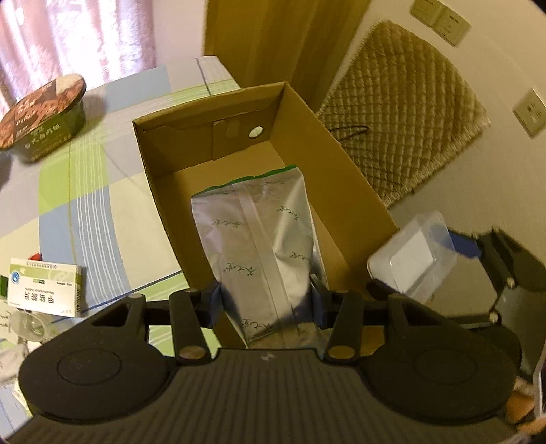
Give me the depth of the open cardboard box at (345,164). Report lengths in meters. A rough figure will do.
Answer:
Approx. 0.31 m
Of the surface at (241,39) and the checked desk at (102,191), which lies nearer to the camera?
Answer:
The checked desk at (102,191)
From this vantage point, how far off is the surface at (250,142)? Report lengths in meters. A rough figure will do.
Answer:
Approx. 0.41 m
Has the surface at (157,70) got more than 0.2 m of space between it and the camera?
Answer:
Yes
Which has more distance from the camera: the surface at (128,331) or the surface at (263,18)?
Answer:
The surface at (263,18)
Say the depth of the surface at (351,125). Report lengths in meters. A rough figure will do.
Answer:
Approx. 0.73 m
